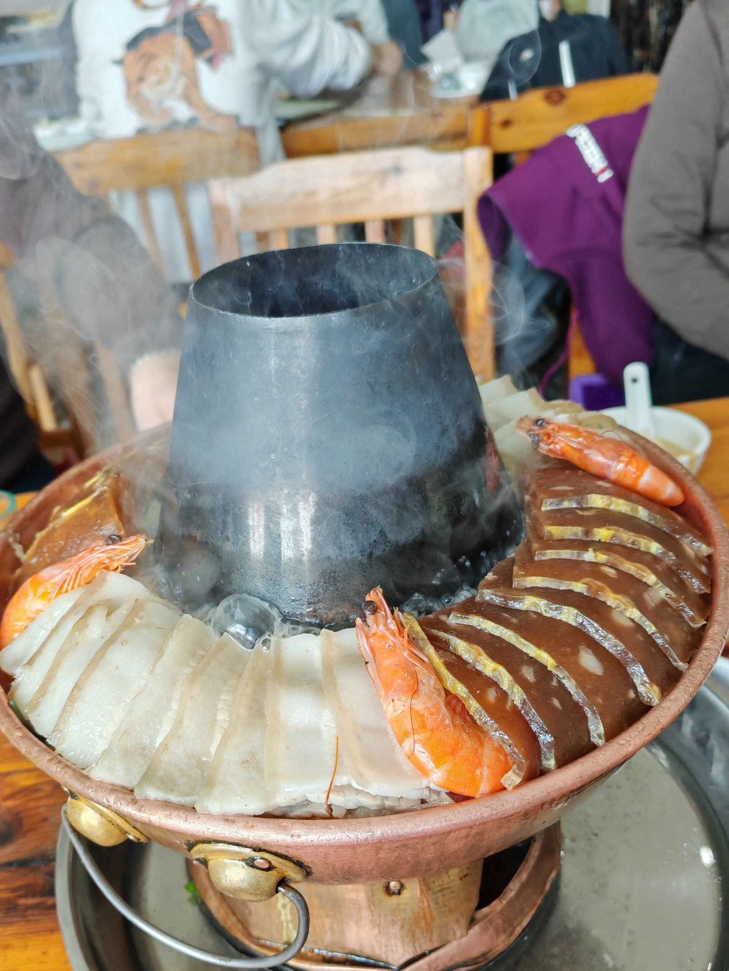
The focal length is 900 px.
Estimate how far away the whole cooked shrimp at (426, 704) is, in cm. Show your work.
Edge pixels: (355, 620), (489, 793)
True size ≈ 7.8 cm
Apparent size = √((489 − 355)² + (793 − 620)²) = 219 px
Depth = focal length × true size ÷ apparent size = 900 × 7.8 ÷ 219 = 32.1 cm
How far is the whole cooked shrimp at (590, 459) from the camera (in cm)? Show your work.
Edge pixels: (517, 423), (683, 494)
True size ≈ 8.5 cm
Apparent size = √((683 − 517)² + (494 − 423)²) = 181 px
Depth = focal length × true size ÷ apparent size = 900 × 8.5 ÷ 181 = 42.3 cm
